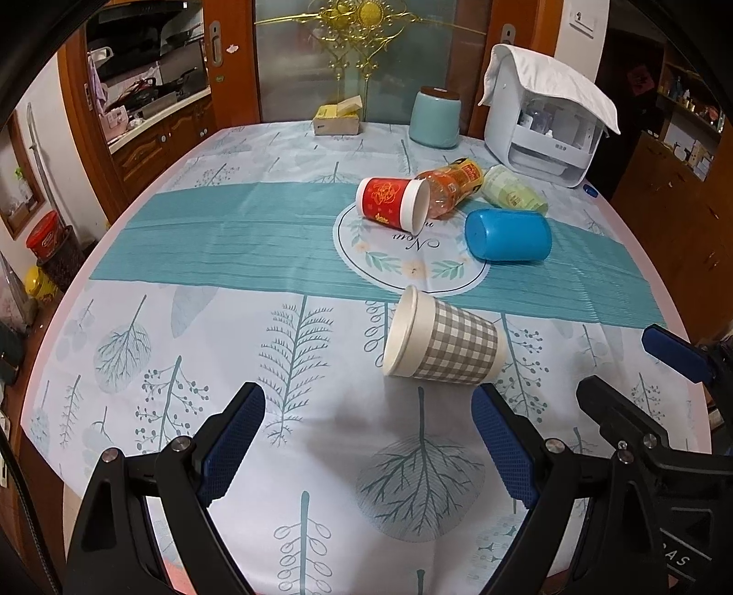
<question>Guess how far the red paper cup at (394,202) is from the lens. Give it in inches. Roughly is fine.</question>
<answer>12</answer>
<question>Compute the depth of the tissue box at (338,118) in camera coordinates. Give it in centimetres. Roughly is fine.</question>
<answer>51</answer>
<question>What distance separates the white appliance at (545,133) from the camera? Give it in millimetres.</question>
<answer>414</answer>
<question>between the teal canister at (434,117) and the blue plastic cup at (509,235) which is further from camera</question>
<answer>teal canister</answer>
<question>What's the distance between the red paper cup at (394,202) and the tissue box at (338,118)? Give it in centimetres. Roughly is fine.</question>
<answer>38</answer>
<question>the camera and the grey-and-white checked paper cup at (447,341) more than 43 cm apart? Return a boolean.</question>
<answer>false</answer>
